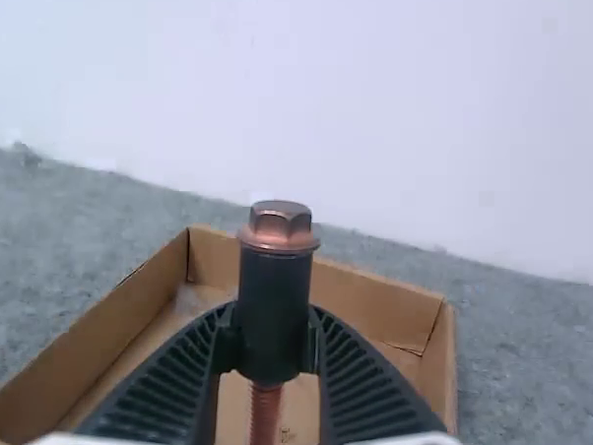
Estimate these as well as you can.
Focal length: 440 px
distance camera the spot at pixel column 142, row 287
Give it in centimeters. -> 24.1cm
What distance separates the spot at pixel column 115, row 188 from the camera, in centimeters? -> 41.6cm
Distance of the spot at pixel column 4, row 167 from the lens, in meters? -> 0.436m
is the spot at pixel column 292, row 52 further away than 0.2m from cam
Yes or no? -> Yes
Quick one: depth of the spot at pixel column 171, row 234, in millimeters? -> 354mm
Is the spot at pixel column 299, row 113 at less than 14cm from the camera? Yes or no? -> No
